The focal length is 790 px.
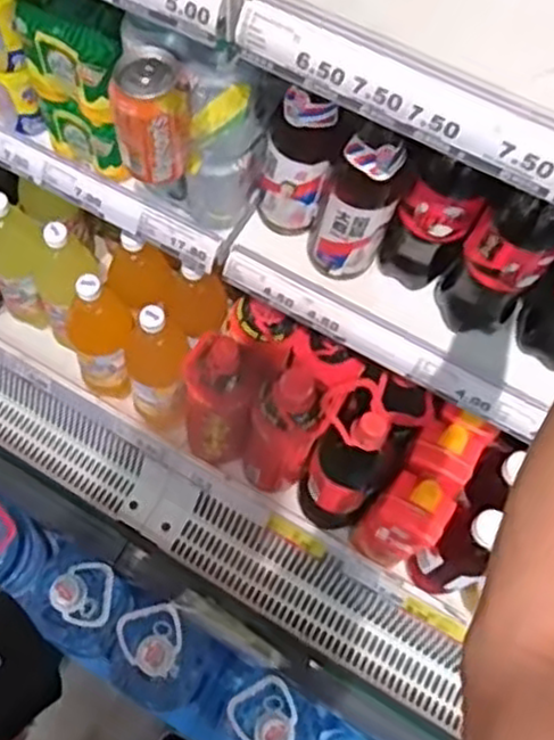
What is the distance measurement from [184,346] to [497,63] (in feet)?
1.886

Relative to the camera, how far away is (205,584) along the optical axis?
122.9 centimetres

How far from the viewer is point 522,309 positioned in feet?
2.628

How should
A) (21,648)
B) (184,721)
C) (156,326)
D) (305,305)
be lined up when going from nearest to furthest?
(21,648)
(305,305)
(156,326)
(184,721)

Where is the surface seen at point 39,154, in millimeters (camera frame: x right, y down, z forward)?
(-271, -246, 863)

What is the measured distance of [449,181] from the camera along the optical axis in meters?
0.669

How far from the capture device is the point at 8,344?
1201 millimetres

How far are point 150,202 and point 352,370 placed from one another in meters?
0.319

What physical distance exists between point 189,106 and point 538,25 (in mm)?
271

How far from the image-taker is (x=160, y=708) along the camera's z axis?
1.298 meters

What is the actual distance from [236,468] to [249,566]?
0.537ft

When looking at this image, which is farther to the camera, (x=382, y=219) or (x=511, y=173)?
(x=382, y=219)

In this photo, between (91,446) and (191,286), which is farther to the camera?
(91,446)

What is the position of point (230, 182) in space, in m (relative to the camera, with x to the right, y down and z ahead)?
(-0.047, -0.183, 0.762)

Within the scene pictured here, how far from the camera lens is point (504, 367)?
801mm

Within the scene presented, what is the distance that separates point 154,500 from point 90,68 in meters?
0.707

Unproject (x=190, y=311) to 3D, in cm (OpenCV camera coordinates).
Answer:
(-11.3, -7.6, 100.4)

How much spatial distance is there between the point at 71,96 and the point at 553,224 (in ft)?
1.485

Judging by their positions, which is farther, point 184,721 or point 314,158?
point 184,721

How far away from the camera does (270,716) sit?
1126 millimetres

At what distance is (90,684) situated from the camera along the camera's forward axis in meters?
1.380

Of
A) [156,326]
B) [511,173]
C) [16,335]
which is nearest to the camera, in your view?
[511,173]

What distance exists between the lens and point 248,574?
120.0 centimetres
